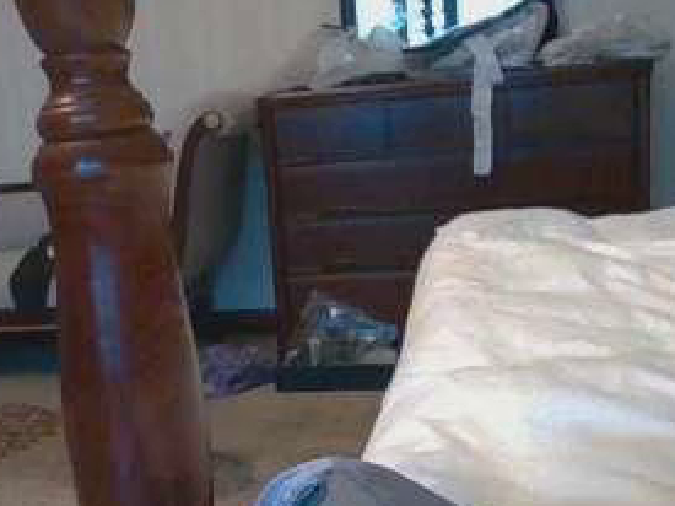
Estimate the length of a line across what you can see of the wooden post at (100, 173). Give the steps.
Actual size ≈ 8.5 cm
Edges: (39, 182), (170, 165)
Apparent size = √((170 − 39)² + (182 − 165)²) = 132 px
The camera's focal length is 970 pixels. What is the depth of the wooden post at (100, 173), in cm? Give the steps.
Distance = focal length × actual size ÷ apparent size = 970 × 8.5 ÷ 132 = 62.5 cm
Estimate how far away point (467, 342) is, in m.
0.862
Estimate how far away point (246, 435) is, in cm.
262.3
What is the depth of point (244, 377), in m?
3.127
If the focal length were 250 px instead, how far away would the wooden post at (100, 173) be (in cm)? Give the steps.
Distance = focal length × actual size ÷ apparent size = 250 × 8.5 ÷ 132 = 16.1 cm
